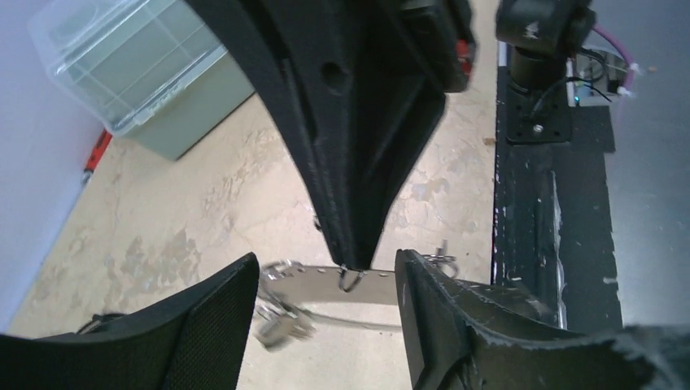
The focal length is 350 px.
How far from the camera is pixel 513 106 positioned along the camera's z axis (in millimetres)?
444

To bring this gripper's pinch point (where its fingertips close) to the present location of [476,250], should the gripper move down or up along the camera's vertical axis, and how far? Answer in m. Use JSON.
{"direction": "down", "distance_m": 0.035}

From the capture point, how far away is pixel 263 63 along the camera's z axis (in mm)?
104

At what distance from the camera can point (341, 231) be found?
0.426 ft

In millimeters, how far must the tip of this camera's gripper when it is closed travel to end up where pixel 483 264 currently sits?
284

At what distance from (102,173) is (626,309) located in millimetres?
801

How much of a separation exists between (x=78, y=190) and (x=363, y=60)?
76.0 centimetres

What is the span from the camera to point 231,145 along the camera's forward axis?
575 mm

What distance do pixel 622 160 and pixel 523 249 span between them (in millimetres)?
148

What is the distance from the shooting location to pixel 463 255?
1.287 ft

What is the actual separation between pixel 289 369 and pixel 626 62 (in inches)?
21.48

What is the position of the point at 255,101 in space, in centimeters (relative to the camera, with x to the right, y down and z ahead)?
(-16.3, -16.6, 60.2)

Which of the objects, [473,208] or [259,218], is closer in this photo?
[473,208]

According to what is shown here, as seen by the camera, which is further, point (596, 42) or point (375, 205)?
point (596, 42)

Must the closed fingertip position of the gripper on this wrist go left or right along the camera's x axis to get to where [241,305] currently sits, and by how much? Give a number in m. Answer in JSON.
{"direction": "left", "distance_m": 0.029}

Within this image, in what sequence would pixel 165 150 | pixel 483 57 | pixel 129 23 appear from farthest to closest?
pixel 165 150, pixel 483 57, pixel 129 23

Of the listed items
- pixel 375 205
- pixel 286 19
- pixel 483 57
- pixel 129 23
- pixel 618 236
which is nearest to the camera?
pixel 286 19

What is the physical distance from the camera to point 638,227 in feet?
1.136

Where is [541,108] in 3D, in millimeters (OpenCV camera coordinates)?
(228, -107, 415)

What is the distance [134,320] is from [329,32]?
8.3 cm

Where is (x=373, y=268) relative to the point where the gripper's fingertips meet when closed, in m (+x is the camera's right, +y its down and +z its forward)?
(0.036, 0.060, 0.270)

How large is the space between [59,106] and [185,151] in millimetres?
273

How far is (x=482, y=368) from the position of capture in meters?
0.059

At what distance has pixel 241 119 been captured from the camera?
0.595 meters

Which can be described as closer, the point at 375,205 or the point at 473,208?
the point at 375,205

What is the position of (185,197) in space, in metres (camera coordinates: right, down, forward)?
(-0.262, -0.002, 0.555)

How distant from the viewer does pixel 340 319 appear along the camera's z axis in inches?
15.58
